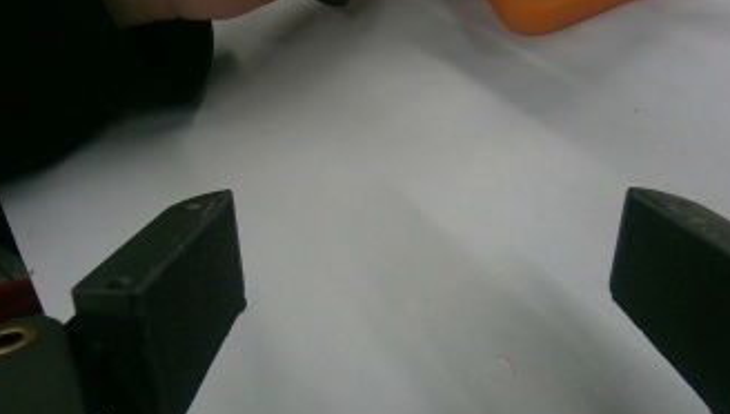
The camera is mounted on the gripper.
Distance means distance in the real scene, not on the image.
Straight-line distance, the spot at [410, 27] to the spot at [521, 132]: 0.072 m.
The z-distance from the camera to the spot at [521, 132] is 0.154 m.
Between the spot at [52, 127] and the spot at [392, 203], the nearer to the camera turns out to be the spot at [392, 203].
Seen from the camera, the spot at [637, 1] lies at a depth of 0.167 m.
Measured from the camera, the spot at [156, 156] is 0.205 m away.
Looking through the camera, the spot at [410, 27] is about 0.197 m away.
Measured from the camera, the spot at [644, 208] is 0.083 m away.
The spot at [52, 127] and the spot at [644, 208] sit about 0.230 m from each other.
